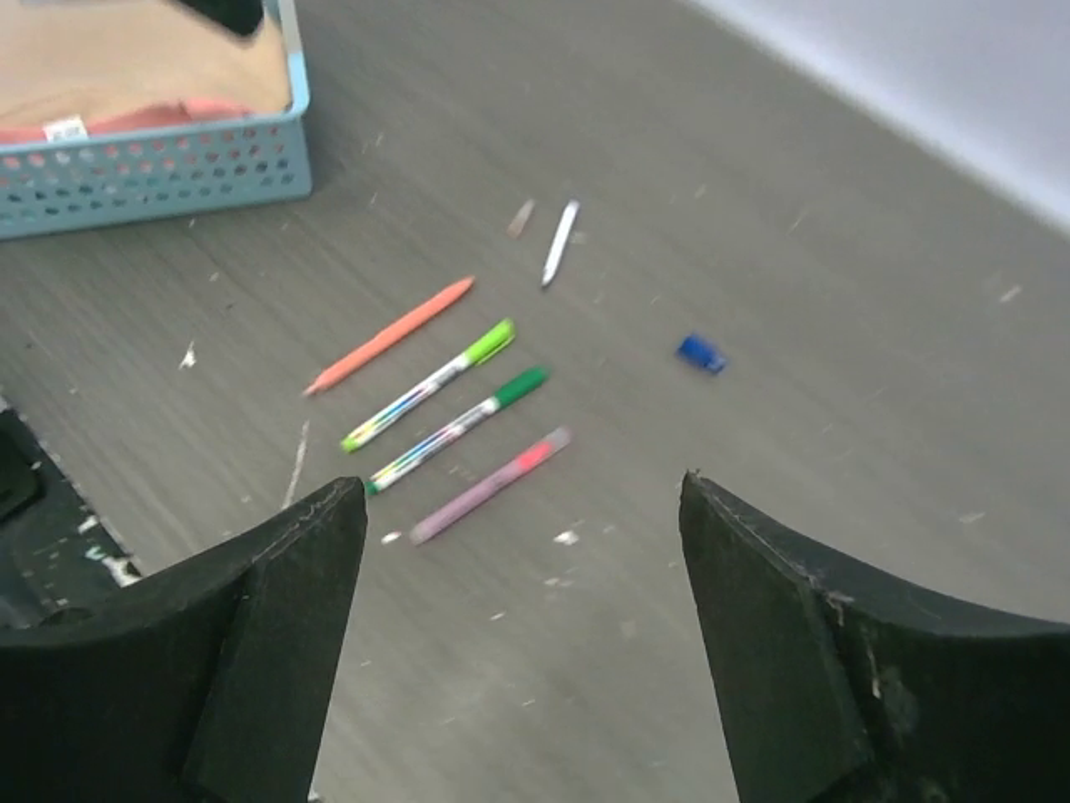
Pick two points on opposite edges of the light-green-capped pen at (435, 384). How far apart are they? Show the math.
Actual span ≈ 14.2 cm
Opposite edges: (345, 451), (513, 327)
Apparent span = √((513 - 345)² + (451 - 327)²) = 209 px
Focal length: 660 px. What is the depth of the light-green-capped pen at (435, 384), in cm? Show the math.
Distance = focal length · actual span / apparent span = 660 · 14.2 / 209 = 44.8 cm
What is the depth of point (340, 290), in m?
0.475
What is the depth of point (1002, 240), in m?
0.554
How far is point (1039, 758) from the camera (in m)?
0.049
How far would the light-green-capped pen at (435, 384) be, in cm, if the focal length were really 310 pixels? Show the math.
Distance = focal length · actual span / apparent span = 310 · 14.2 / 209 = 21.1 cm
